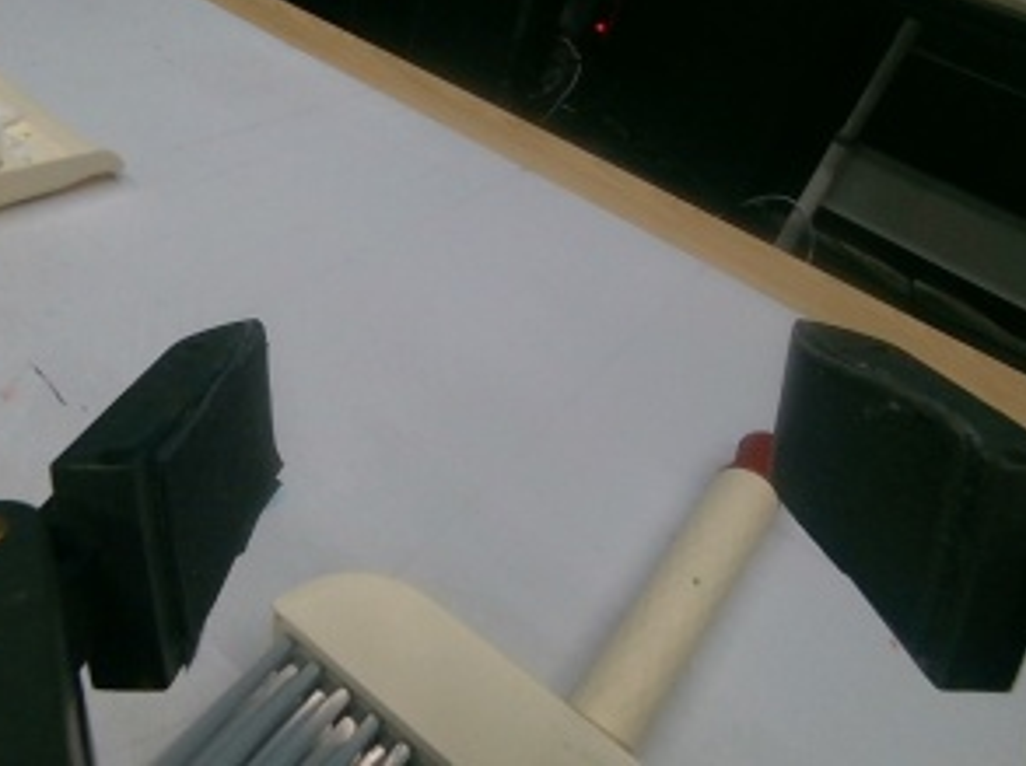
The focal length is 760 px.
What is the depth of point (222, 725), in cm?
17.6
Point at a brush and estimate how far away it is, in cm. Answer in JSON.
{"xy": [379, 687], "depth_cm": 18.0}
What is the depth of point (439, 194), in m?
0.404
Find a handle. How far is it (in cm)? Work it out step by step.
Location: (621, 690)
Opposite edges: (659, 567), (715, 603)
Span in the image = √((715 - 659)² + (603 - 567)²) = 67 px
Real span ≈ 1.9 cm
Depth = focal length × real span / span in the image = 760 × 1.9 / 67 = 21.6 cm
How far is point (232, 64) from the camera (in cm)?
47.2
